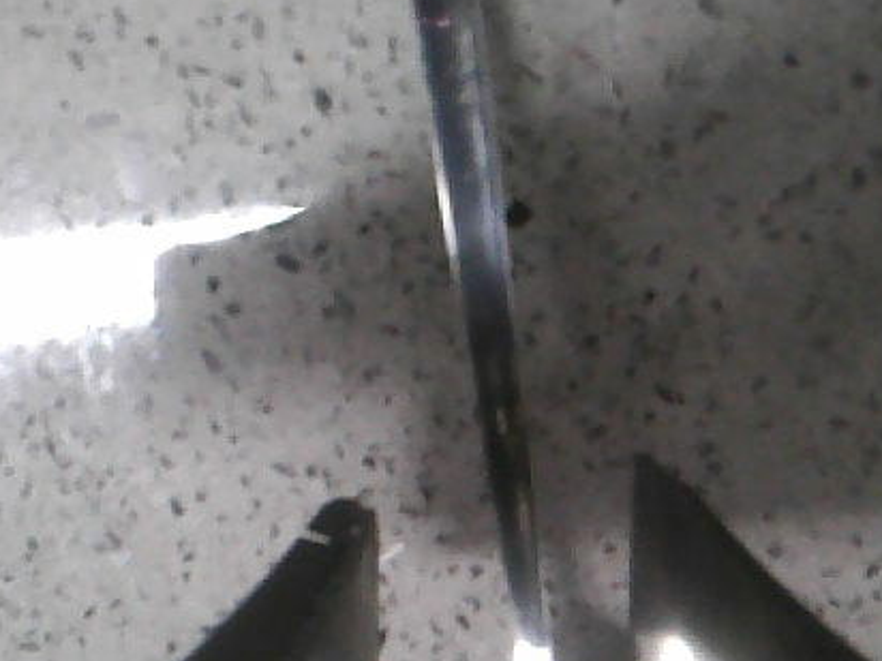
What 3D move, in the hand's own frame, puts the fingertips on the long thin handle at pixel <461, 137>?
0.007 m left / 0.043 m up / 0.026 m forward
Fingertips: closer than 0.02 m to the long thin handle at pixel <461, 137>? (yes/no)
no
